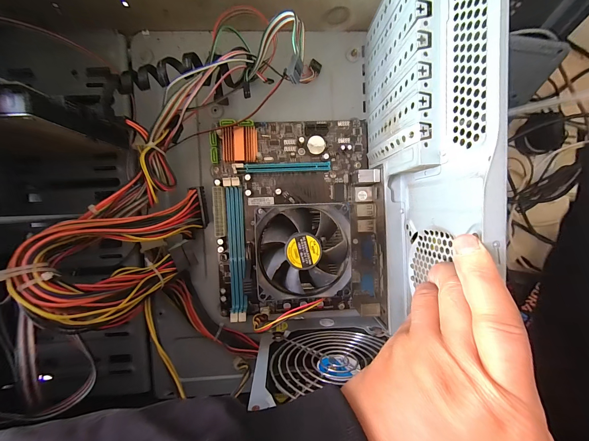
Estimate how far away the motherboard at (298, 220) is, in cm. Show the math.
Opposite edges: (265, 122), (265, 319)
Real size ~ 19.6 cm
Size in pixels = 319 - 122 = 197 px
Focal length ~ 260 px
Depth = focal length * real size / size in pixels = 260 * 19.6 / 197 = 25.9 cm
